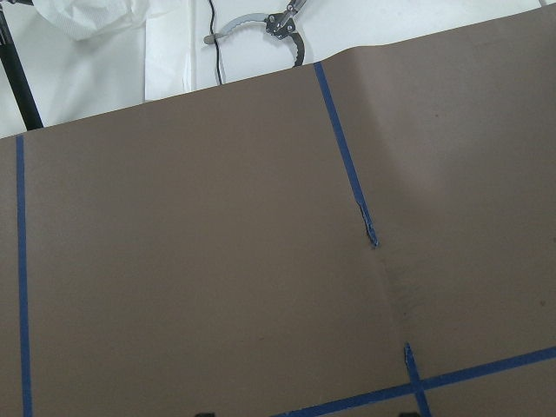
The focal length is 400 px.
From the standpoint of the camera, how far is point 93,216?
489mm

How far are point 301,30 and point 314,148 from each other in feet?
0.926

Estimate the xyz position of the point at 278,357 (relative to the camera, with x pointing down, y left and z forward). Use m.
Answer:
(0.154, 0.000, 0.425)

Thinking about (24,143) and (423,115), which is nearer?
(423,115)

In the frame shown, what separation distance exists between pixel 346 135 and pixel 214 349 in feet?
0.957

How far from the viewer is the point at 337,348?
16.65 inches

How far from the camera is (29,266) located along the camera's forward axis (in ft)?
1.563

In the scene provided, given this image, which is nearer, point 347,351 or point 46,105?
point 347,351

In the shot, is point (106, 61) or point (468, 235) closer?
point (468, 235)

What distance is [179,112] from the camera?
1.715 feet

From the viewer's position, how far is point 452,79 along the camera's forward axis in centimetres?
50.5

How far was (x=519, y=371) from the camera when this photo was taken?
0.403 meters

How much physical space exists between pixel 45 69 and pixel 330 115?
19.83 inches

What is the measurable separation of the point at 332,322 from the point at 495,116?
1.031 feet

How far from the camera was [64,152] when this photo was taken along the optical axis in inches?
20.40

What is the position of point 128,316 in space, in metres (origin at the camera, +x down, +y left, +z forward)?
(0.118, 0.167, 0.450)

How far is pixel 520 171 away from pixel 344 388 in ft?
1.030

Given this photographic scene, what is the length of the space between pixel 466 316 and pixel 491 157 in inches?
7.36

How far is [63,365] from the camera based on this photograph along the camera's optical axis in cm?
43.9

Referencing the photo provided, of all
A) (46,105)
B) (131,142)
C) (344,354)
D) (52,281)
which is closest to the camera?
(344,354)

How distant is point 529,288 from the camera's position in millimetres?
425

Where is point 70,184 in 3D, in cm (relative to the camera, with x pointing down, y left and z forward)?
(-3.3, 25.9, 50.4)

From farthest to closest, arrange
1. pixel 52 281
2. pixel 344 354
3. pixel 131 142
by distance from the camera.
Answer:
pixel 131 142 > pixel 52 281 > pixel 344 354
